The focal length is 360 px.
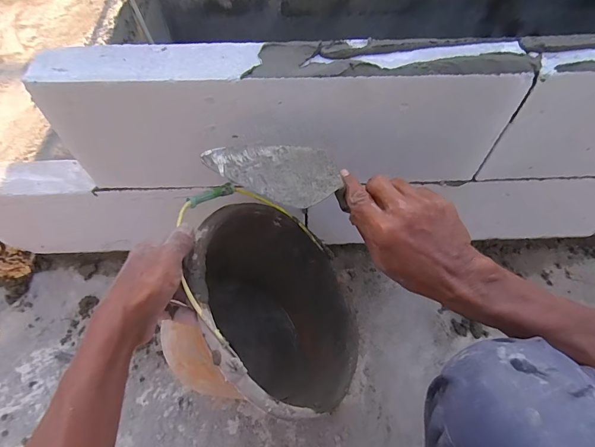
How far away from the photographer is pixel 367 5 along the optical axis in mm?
1811

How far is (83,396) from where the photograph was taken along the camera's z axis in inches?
10.15

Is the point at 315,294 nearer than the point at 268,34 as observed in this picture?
Yes

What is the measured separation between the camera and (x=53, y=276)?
0.738 meters

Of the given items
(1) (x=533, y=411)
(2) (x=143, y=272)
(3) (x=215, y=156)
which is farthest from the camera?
(3) (x=215, y=156)

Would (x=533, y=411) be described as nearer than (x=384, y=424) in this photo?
Yes

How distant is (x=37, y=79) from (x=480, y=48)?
0.522 metres

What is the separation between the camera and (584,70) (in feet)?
1.341

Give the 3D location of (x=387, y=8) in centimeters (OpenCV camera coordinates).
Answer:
(46.4, -110.7, 183.8)

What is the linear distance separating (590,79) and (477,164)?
0.165 metres

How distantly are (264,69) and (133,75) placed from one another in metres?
0.150

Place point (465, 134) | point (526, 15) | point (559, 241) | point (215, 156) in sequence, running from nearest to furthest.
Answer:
point (215, 156) < point (465, 134) < point (559, 241) < point (526, 15)

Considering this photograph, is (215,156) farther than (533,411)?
Yes

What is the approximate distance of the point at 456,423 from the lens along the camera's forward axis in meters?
0.236

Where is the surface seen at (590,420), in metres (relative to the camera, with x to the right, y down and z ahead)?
(0.173, 0.116, 0.210)

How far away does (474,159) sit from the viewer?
539 millimetres

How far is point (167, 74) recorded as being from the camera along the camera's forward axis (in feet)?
1.349

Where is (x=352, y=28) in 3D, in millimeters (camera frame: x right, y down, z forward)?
(290, -1026, 1880)

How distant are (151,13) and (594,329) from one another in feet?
6.484

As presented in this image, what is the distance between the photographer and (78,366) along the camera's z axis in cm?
26.9

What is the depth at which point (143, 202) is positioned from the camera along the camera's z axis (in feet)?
1.940

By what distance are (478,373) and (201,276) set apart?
11.47 inches

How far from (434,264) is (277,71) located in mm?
277
